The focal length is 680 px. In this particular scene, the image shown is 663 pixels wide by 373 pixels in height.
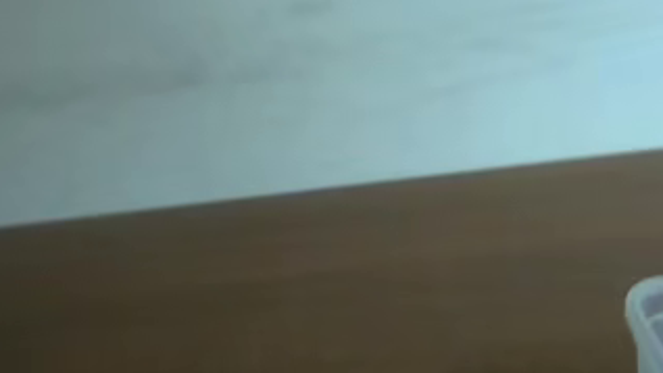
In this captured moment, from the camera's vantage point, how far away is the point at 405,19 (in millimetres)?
586

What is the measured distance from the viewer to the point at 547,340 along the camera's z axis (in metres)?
0.41

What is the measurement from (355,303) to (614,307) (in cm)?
16.8

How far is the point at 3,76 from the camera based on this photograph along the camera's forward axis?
0.62 metres

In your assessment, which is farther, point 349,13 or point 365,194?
point 365,194

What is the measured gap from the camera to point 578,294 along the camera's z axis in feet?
1.45

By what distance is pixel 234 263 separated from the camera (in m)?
0.55

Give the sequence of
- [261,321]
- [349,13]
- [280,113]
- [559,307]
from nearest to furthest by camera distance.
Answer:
[559,307] < [261,321] < [349,13] < [280,113]

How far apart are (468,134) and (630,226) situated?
6.80 inches

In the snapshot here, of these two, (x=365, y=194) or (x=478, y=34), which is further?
(x=365, y=194)

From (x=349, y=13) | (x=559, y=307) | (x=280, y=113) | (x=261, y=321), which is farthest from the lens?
(x=280, y=113)

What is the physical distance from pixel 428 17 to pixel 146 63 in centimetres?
25.3

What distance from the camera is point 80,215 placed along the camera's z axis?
0.68 metres

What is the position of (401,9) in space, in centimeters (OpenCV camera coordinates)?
(6.0, -15.2, 58.3)

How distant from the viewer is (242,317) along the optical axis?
47.2 centimetres

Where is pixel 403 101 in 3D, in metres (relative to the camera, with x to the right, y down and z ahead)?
(0.065, -0.077, 0.616)

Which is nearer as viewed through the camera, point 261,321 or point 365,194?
point 261,321

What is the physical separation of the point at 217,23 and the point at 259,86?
0.07 meters

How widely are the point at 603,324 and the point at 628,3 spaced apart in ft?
0.99

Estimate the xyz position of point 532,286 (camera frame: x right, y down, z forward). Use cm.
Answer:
(13.6, 6.8, 45.8)

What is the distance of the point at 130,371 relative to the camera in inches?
17.12

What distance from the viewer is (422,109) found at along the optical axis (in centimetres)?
61.9

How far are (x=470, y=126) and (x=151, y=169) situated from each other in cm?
30.4
